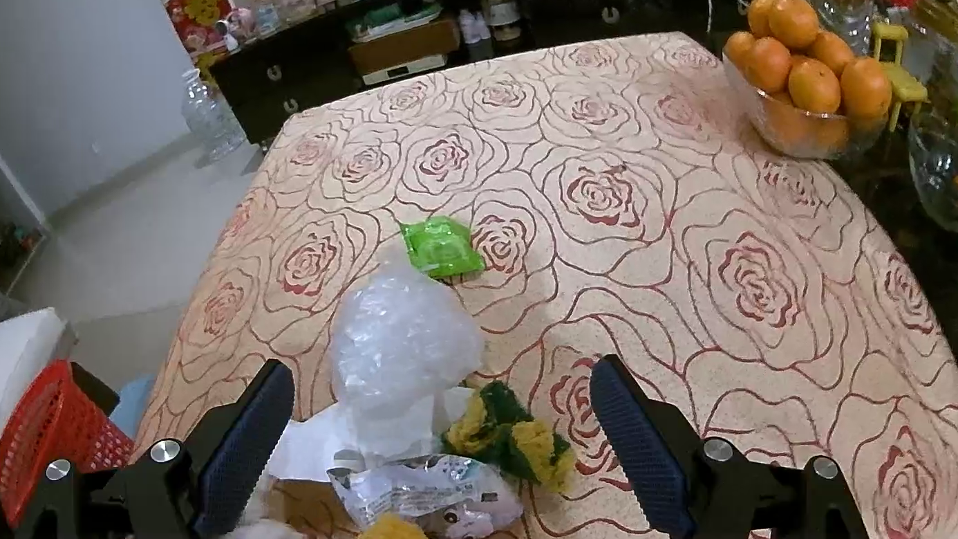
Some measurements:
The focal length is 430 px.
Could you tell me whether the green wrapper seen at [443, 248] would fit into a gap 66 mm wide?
yep
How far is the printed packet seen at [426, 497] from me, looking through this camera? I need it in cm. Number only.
16.3
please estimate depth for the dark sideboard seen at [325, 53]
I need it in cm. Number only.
127.5
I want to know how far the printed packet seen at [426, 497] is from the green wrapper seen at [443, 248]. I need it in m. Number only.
0.183
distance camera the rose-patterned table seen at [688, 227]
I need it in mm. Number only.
276
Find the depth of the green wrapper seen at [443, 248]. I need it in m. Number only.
0.310
